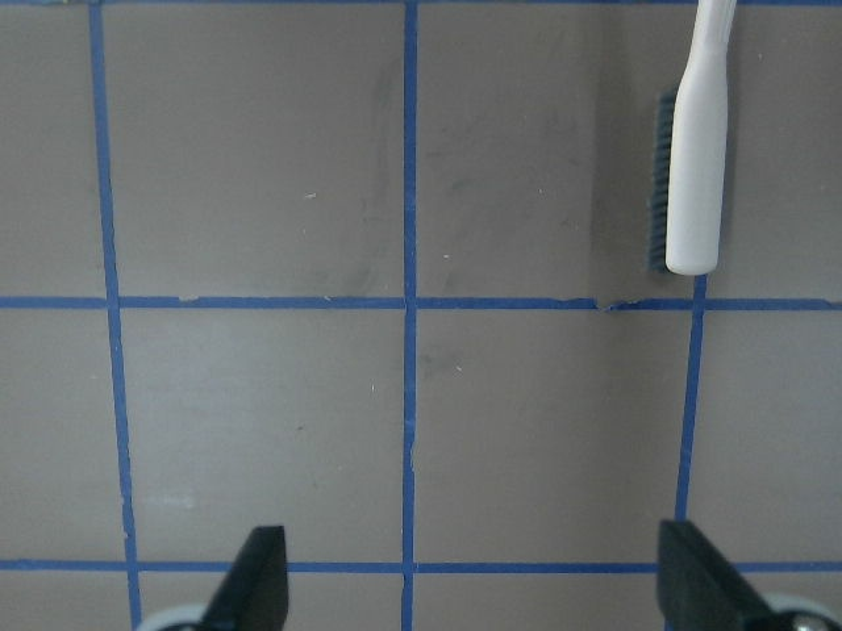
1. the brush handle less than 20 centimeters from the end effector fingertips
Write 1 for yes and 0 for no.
0
